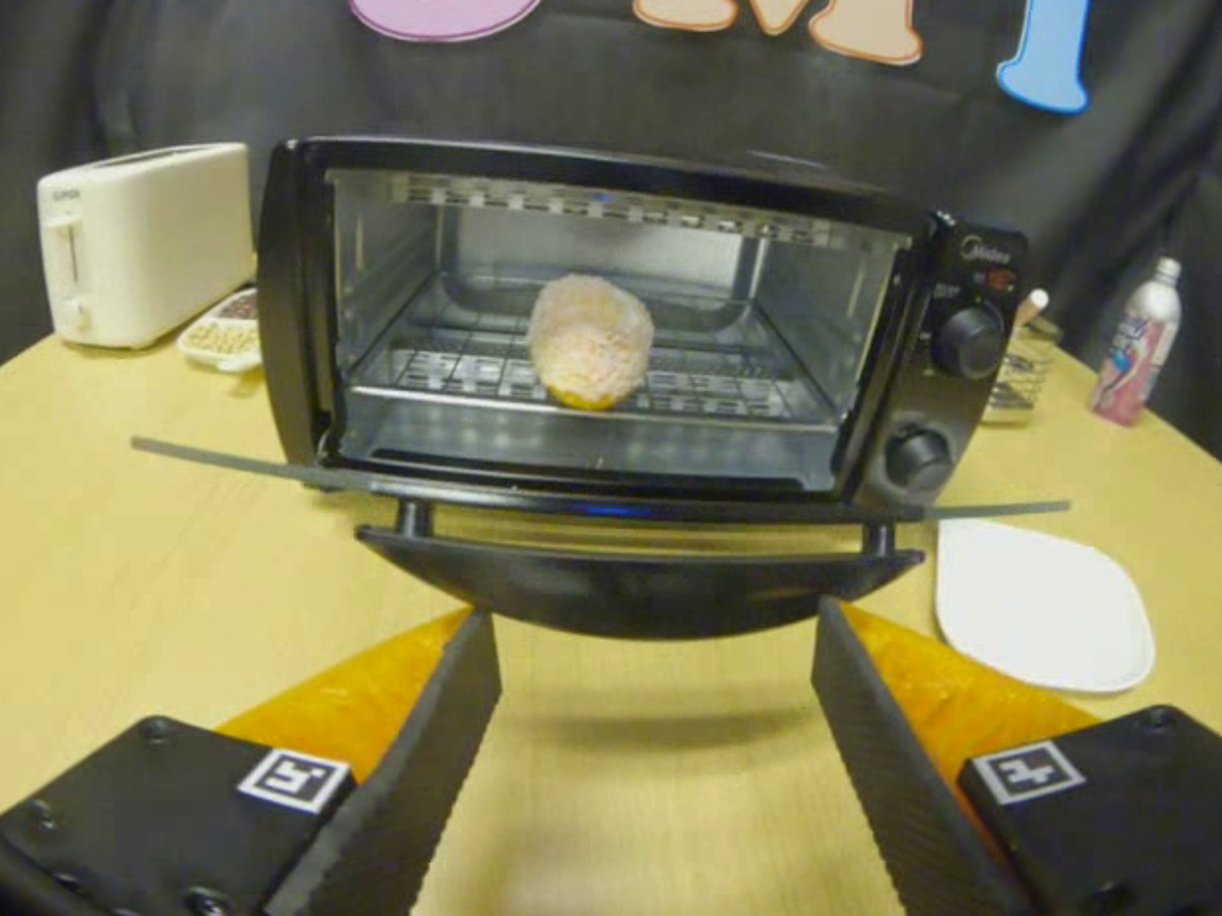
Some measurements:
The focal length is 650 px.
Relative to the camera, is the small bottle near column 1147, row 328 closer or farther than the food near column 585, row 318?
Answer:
farther
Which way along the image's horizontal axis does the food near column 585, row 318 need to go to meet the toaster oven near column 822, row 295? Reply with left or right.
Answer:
right
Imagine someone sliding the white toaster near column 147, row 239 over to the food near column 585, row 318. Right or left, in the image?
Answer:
right
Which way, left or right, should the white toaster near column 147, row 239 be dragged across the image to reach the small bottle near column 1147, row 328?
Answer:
right
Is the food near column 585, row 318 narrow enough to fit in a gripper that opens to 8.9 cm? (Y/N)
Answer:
Y
